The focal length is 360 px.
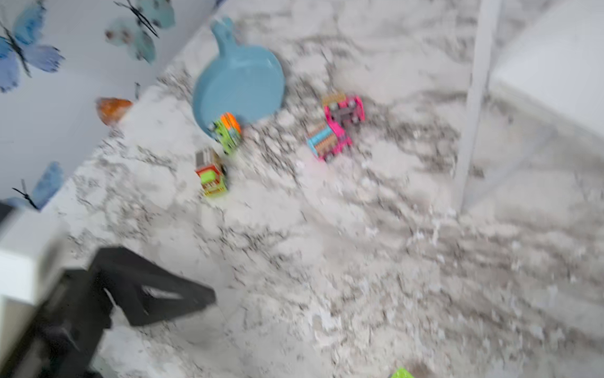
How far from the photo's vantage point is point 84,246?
48.3 cm

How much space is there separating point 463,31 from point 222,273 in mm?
419

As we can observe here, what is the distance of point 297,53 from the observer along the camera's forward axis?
1.857ft

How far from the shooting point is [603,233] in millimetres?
320

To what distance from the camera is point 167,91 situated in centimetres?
61.2

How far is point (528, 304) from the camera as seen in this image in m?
0.305

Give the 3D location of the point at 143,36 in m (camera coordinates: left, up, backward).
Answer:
(0.297, 0.260, -0.683)

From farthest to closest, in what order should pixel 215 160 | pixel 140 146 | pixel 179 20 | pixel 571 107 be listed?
1. pixel 179 20
2. pixel 140 146
3. pixel 215 160
4. pixel 571 107

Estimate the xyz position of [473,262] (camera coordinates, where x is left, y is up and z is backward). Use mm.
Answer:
(-161, -66, -336)

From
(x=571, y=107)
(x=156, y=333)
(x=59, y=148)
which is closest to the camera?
(x=571, y=107)

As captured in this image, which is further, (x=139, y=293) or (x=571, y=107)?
(x=139, y=293)

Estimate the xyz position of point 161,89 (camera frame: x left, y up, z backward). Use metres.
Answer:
(0.241, 0.155, -0.620)

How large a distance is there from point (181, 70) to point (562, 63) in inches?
21.94

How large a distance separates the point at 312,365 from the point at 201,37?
563 mm

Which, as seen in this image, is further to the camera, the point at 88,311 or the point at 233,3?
the point at 233,3

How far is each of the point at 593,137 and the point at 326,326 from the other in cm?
24.3

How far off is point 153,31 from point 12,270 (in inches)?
25.67

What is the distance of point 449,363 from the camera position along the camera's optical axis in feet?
0.971

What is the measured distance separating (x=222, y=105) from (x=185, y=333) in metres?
0.316

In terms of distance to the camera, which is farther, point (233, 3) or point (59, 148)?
point (233, 3)

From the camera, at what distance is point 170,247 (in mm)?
441

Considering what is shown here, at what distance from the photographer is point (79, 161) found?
0.650 meters

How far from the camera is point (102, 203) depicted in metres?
0.517
